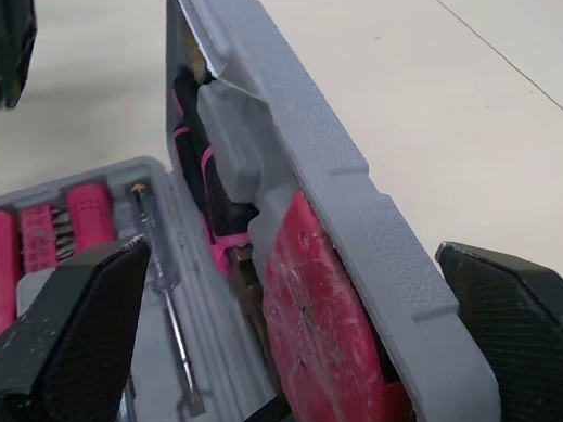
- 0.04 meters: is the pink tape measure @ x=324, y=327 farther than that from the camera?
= yes
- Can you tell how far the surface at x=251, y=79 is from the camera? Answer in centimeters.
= 10.3
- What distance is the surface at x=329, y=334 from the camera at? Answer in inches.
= 3.2
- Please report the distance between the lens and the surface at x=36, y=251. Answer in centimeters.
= 23.2
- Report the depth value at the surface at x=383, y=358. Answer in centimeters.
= 7.1
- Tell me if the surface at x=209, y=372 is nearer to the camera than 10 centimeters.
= no
